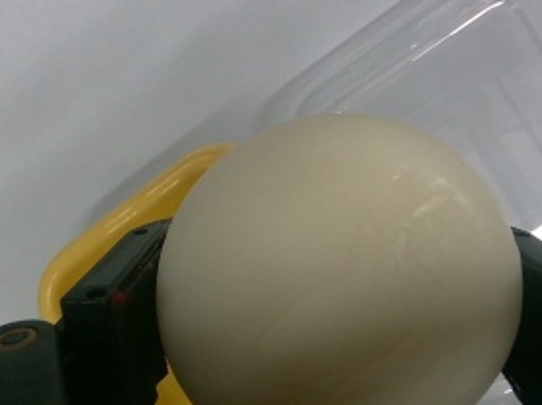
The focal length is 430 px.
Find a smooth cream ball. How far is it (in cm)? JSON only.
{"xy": [341, 269], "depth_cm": 7.1}
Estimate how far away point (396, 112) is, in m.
0.154
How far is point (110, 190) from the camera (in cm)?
17.0
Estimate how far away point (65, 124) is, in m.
0.167
